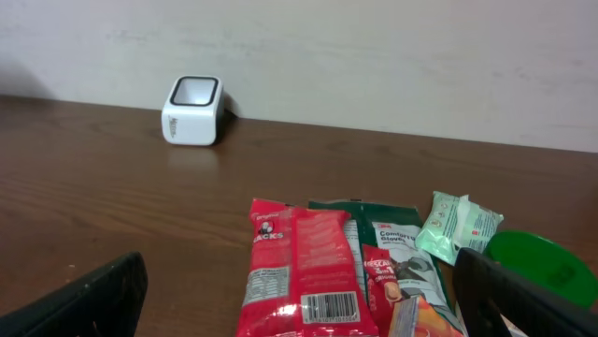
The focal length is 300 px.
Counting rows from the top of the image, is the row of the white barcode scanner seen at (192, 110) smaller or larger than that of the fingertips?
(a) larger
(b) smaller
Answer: (b) smaller
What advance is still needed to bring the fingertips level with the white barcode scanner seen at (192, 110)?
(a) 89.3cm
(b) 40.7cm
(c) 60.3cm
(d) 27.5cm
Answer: (b) 40.7cm
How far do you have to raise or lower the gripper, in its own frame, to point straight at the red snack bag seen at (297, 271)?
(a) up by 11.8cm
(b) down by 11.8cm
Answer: (b) down by 11.8cm
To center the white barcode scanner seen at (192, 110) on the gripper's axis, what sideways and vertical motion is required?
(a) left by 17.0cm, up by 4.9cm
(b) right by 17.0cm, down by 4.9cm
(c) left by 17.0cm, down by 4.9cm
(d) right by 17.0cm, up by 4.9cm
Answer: (c) left by 17.0cm, down by 4.9cm
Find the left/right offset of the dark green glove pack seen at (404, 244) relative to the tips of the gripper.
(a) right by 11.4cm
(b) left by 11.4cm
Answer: (a) right by 11.4cm
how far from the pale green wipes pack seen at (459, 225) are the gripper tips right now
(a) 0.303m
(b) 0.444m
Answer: (a) 0.303m
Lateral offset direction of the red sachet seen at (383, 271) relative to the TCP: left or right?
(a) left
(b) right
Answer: (b) right
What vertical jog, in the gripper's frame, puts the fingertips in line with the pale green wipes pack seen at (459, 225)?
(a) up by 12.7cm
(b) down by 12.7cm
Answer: (b) down by 12.7cm
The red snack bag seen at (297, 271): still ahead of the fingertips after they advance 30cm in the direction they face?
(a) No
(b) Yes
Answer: (a) No
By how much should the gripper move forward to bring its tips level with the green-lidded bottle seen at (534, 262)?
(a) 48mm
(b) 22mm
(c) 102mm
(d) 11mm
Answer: (c) 102mm
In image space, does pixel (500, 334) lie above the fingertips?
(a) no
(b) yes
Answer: (a) no
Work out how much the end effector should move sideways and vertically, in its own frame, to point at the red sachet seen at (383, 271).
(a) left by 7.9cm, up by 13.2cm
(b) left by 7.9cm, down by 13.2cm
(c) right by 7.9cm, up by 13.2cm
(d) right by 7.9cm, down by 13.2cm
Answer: (d) right by 7.9cm, down by 13.2cm
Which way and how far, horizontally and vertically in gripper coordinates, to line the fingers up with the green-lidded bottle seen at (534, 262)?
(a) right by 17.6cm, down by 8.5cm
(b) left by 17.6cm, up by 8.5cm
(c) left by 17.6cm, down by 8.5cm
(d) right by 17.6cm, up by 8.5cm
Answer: (a) right by 17.6cm, down by 8.5cm
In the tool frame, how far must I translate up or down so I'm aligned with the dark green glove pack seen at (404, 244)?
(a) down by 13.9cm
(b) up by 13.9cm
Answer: (a) down by 13.9cm
